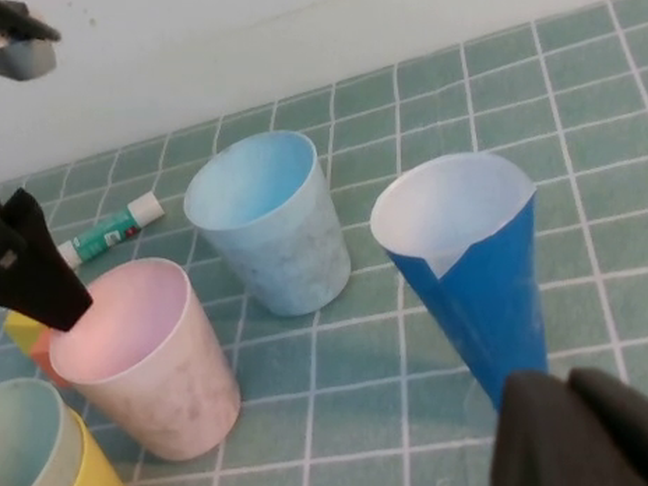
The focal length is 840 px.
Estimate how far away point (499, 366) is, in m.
0.348
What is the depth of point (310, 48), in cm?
65.4
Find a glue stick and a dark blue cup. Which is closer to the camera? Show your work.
Glue stick: at (108, 232), depth: about 63.4 cm
Dark blue cup: at (472, 268), depth: about 30.0 cm
Depths: 30.0 < 63.4
Answer: dark blue cup
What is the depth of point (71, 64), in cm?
69.5
